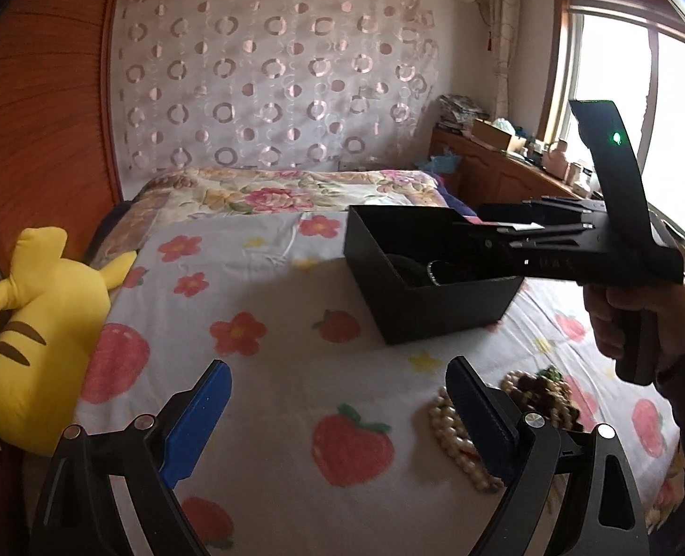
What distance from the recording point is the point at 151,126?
1.448 metres

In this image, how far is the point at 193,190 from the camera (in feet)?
3.247

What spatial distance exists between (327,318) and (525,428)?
18.2 centimetres

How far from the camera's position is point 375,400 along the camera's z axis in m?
0.177

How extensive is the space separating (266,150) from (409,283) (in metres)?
1.907

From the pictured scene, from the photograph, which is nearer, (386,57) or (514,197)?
(514,197)

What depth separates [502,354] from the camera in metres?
0.216

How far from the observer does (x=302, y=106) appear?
1.713m

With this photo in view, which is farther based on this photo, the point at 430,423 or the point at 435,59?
the point at 435,59

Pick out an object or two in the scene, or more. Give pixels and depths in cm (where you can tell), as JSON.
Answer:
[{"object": "box", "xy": [429, 304], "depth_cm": 19.5}, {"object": "yellow plush toy", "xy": [35, 339]}]

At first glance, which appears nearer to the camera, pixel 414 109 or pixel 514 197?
pixel 514 197

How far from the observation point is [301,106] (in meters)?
1.711

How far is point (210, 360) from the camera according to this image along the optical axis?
18.5 centimetres

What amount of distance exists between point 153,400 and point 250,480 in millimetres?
85

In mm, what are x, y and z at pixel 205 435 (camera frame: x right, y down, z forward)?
(-47, 54, 80)

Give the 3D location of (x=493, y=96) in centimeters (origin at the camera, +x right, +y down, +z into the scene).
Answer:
(115.1, -138.0, 165.6)

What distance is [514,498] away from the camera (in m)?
0.040

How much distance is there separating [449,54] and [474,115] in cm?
55.0
